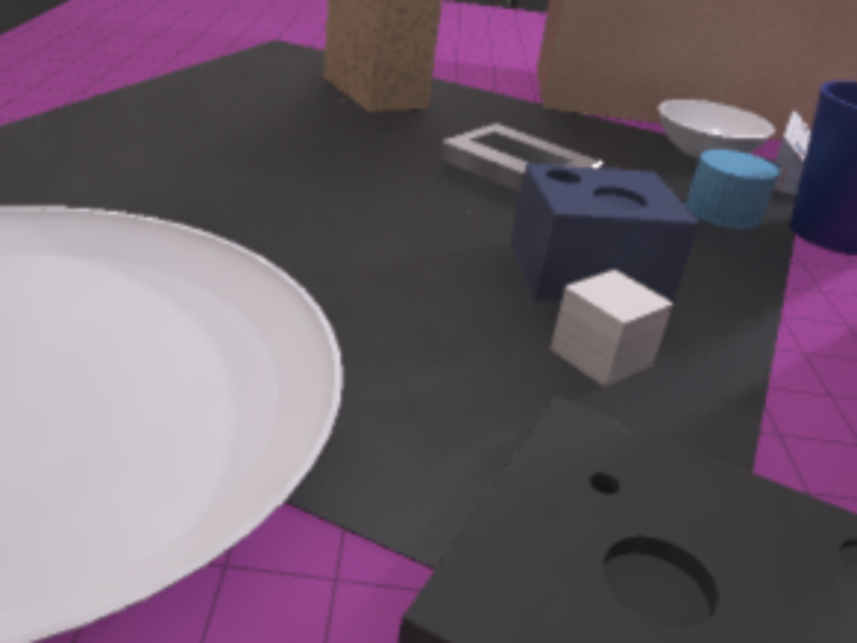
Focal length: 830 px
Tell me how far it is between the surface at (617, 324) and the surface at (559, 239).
65 millimeters.
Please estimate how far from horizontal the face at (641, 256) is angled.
90 degrees.
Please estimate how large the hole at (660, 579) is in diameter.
33 millimeters.
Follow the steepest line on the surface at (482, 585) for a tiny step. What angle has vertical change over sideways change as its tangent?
0 degrees.
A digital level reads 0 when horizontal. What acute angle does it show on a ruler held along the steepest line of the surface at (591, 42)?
90 degrees.
